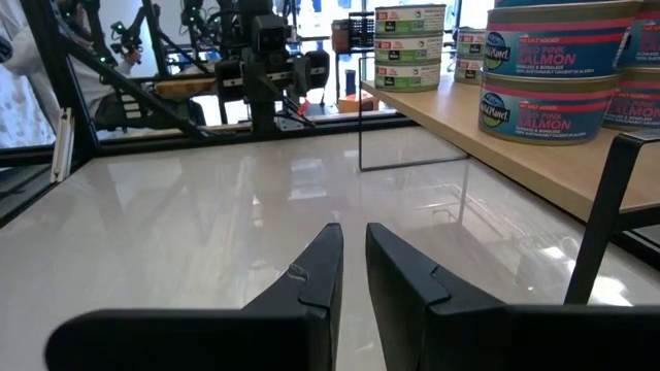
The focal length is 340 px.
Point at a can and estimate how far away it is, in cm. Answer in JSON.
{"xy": [537, 111], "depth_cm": 21.8}
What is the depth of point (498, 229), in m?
0.394
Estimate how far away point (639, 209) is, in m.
0.153
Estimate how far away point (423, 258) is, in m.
0.080
